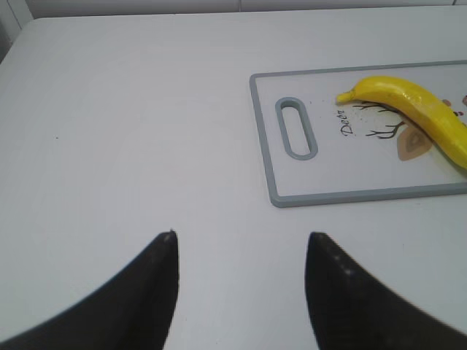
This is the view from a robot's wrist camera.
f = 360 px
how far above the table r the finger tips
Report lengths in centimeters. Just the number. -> 22.1
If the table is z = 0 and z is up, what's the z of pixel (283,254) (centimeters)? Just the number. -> 0.0
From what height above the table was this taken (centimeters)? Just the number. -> 33.5
